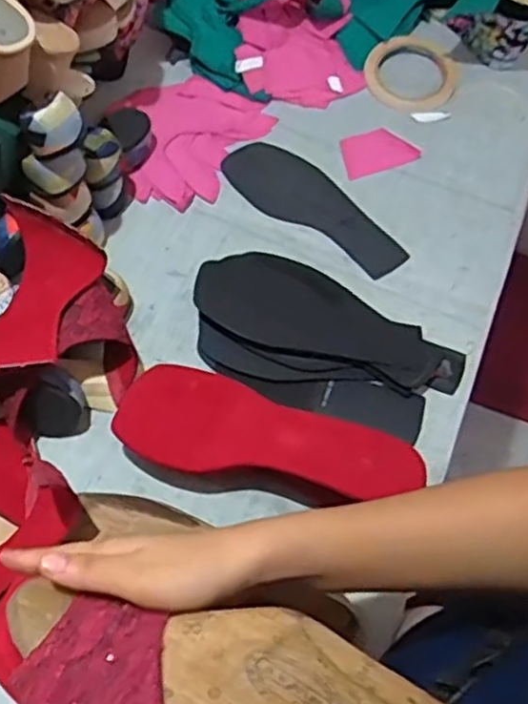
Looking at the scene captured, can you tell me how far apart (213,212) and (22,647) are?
48.4cm

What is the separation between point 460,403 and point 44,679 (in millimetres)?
432

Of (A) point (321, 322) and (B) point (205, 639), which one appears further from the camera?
(A) point (321, 322)

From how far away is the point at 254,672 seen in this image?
13.22 inches

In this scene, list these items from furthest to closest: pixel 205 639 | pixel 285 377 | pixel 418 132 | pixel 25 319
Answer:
pixel 418 132, pixel 285 377, pixel 25 319, pixel 205 639

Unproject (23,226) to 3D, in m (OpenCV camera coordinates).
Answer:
(-0.215, -0.111, 0.597)

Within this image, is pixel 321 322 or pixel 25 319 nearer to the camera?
pixel 25 319

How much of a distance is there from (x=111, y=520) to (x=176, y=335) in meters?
0.191

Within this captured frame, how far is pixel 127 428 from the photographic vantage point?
1.781 feet

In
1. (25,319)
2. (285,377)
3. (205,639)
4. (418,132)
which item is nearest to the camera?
(205,639)

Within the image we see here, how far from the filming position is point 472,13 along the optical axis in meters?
0.834

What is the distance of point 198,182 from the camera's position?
2.390 feet

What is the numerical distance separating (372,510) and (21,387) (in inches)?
11.75

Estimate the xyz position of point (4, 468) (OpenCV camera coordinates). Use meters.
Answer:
(-0.214, 0.096, 0.548)

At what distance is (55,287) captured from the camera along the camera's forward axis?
573mm

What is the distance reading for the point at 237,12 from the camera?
819 mm

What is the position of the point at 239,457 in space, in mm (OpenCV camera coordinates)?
(-21, 81, 533)

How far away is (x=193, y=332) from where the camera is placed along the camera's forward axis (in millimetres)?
642

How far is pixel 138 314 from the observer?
0.653 m

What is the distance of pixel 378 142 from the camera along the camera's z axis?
2.585ft

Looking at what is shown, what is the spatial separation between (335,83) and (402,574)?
601 millimetres

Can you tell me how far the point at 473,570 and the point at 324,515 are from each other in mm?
83
